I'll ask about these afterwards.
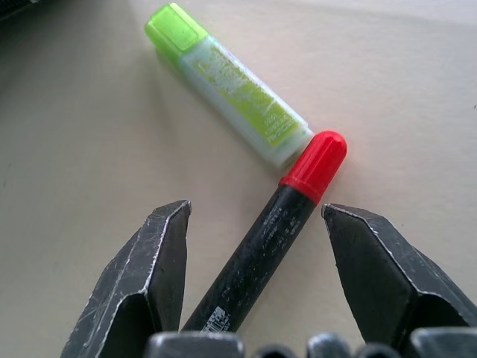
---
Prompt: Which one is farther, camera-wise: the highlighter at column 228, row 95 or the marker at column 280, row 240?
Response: The highlighter.

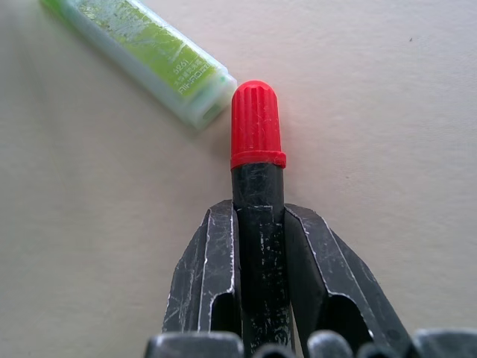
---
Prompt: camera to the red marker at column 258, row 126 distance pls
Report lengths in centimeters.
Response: ~9.3 centimeters.

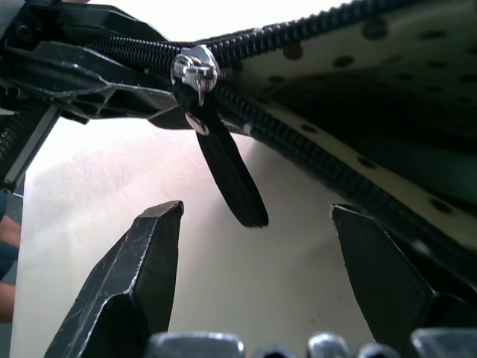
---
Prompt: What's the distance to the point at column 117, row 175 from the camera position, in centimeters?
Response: ~22.4 centimeters.

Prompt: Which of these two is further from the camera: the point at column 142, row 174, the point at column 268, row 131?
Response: The point at column 142, row 174.

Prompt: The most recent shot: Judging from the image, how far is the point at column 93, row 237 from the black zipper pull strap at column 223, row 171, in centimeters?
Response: ~15.8 centimeters.

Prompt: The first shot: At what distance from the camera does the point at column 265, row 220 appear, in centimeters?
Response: ~12.0 centimeters.

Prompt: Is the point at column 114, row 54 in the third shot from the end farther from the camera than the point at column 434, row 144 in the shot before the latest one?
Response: Yes.

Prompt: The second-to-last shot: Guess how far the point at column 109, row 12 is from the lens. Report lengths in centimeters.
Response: ~11.5 centimeters.

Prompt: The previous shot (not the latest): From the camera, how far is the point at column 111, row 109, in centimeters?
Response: ~11.7 centimeters.

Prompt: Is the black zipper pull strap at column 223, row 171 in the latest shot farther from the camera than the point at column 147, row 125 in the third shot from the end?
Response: No.

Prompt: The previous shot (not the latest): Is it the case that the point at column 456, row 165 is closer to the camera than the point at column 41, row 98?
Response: Yes.

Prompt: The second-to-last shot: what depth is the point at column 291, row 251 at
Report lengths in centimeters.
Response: ~8.0 centimeters.

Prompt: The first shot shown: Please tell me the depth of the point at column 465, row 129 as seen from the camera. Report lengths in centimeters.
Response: ~13.0 centimeters.

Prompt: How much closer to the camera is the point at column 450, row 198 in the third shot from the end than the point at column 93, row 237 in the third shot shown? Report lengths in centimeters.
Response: 7.9 centimeters.

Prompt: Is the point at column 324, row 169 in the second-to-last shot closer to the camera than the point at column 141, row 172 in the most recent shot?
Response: Yes.

